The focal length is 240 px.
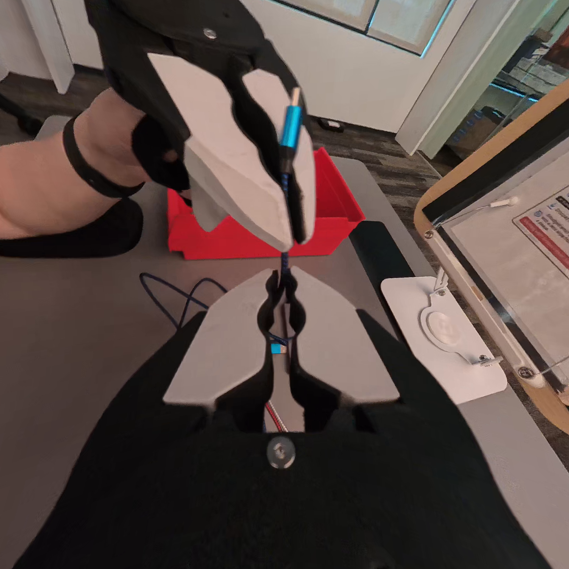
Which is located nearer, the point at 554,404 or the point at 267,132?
the point at 267,132

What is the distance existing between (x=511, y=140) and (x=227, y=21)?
359 millimetres

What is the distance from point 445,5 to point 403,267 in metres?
3.320

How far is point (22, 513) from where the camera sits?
0.198m

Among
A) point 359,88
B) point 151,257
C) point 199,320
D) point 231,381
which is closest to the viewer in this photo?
point 231,381

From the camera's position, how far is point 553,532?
29.4 centimetres

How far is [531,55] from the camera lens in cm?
229.9

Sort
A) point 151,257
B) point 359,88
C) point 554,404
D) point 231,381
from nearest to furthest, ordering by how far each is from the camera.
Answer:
1. point 231,381
2. point 554,404
3. point 151,257
4. point 359,88

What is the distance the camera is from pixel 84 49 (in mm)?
1874

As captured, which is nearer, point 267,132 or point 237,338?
point 237,338

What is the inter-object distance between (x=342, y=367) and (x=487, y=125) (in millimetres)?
3901

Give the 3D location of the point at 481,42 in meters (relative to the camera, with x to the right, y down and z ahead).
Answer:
(1.782, -2.198, 2.185)

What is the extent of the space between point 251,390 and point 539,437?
53.4 centimetres

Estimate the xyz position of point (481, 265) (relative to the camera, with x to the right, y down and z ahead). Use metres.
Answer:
(0.243, -0.023, 0.297)

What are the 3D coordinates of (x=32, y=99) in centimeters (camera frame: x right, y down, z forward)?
(-173.8, -127.4, 165.1)

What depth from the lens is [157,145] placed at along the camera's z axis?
0.351 ft

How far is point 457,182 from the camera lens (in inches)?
13.29

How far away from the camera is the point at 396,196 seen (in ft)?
7.327

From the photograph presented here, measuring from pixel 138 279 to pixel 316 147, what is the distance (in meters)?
2.489

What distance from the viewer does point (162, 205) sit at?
0.427 metres

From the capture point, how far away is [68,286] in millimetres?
309

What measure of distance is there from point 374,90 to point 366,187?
2809mm

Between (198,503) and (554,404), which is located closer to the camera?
(198,503)
